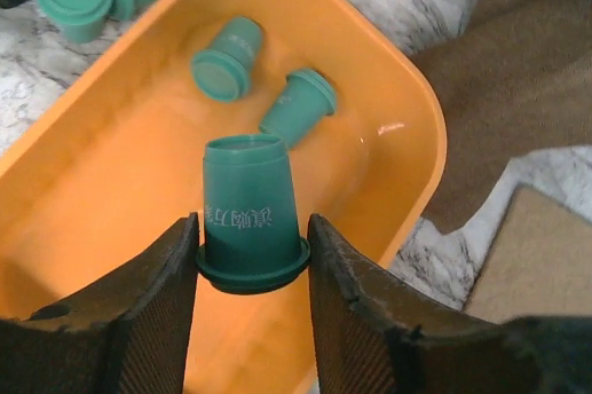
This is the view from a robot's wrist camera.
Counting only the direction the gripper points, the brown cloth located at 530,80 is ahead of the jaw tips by 10.1 cm.
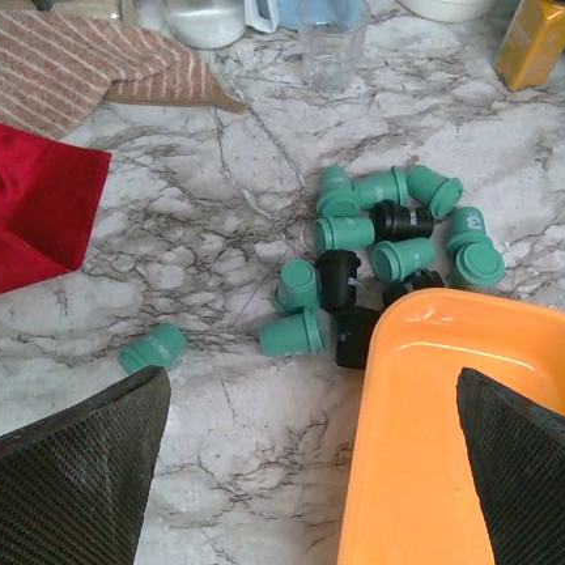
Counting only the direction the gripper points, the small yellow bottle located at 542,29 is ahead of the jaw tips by 38.9 cm.
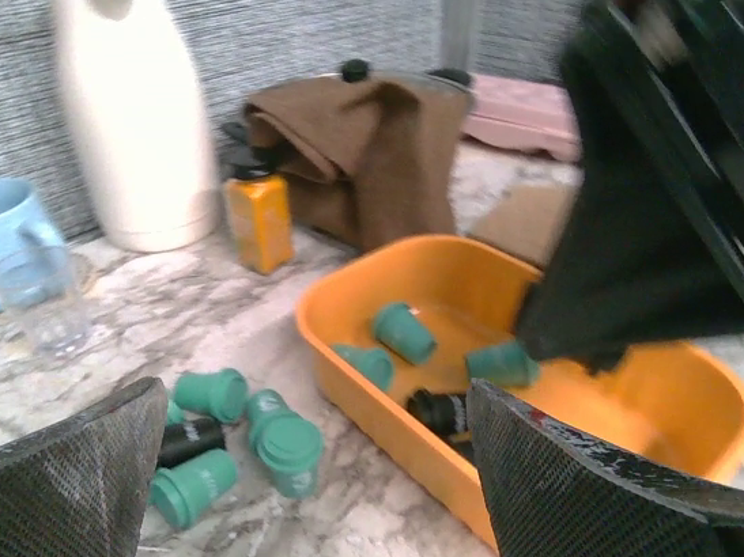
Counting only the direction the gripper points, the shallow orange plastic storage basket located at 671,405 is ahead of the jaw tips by 8.4 cm.
